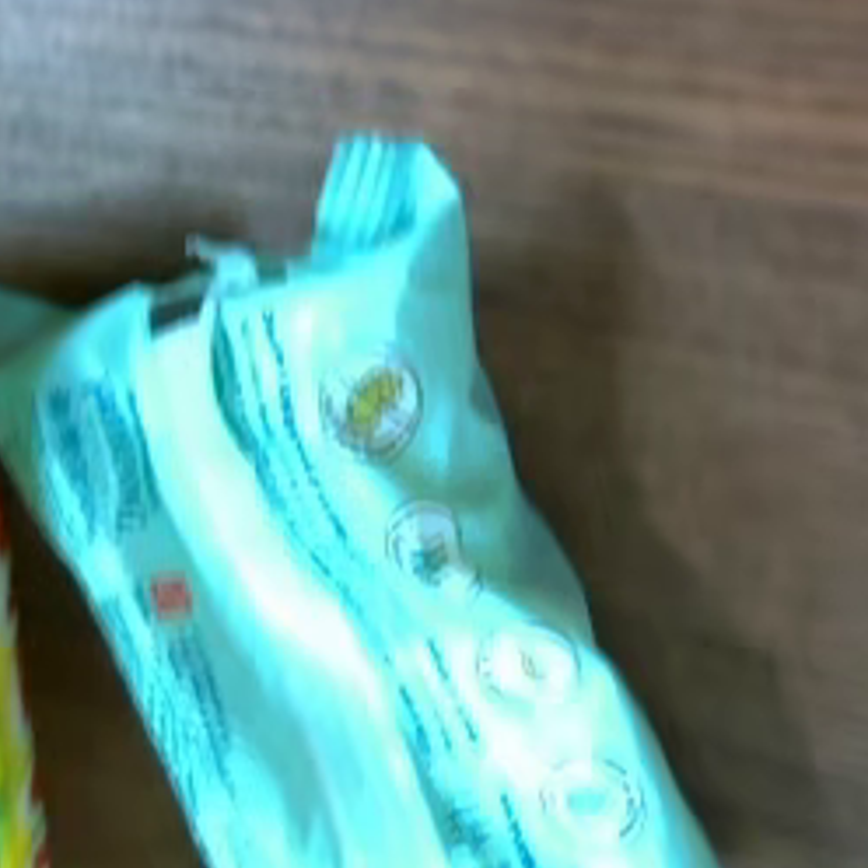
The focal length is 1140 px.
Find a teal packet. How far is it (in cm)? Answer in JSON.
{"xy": [246, 432], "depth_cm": 12.9}
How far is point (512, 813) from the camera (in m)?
0.136
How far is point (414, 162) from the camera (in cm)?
12.1
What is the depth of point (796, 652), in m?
0.151
